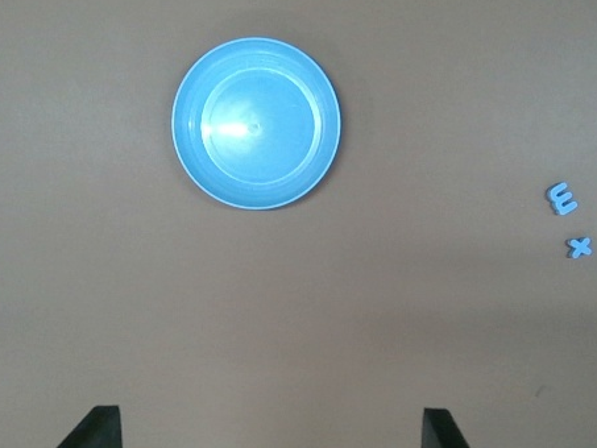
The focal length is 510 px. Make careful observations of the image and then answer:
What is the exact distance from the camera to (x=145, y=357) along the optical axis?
65.9 centimetres

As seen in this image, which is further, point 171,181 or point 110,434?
point 171,181

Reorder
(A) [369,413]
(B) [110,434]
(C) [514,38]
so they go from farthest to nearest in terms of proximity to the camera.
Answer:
1. (A) [369,413]
2. (C) [514,38]
3. (B) [110,434]

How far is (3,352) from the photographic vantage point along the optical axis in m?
0.661

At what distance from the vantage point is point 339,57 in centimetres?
62.3

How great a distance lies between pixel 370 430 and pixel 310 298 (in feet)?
0.643

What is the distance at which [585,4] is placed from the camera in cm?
61.4

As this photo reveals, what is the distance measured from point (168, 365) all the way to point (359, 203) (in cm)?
32.4

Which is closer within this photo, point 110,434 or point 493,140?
point 110,434

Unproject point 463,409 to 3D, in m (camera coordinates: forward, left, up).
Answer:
(0.660, -0.217, -0.244)

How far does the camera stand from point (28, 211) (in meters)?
0.645

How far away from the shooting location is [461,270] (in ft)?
2.111

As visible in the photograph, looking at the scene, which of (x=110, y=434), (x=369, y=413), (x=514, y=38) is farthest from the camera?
(x=369, y=413)

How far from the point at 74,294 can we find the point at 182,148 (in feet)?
0.782

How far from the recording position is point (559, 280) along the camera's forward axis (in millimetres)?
643

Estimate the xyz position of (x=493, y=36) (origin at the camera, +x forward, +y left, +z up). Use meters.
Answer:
(0.618, -0.235, 0.226)

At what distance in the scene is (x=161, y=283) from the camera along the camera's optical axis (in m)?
0.650

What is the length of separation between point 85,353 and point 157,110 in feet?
1.075

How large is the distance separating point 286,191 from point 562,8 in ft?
1.301

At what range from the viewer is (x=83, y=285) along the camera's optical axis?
65.2 centimetres

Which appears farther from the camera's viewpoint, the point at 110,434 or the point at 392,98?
the point at 392,98

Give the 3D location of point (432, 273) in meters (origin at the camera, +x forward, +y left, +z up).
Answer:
(0.644, -0.171, -0.063)

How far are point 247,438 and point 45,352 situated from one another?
287 mm
